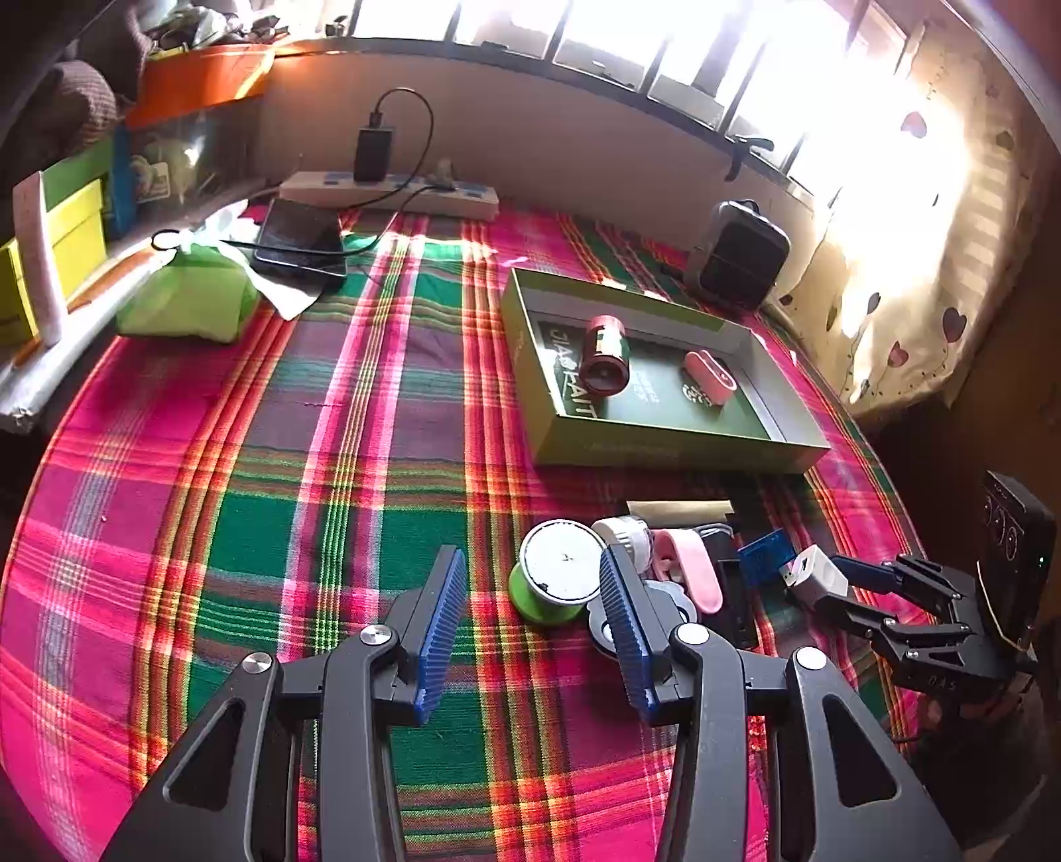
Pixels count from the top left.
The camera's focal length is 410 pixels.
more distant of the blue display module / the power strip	power strip
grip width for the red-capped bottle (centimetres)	2.8
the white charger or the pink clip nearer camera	white charger
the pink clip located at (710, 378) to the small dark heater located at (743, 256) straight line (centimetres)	23.5
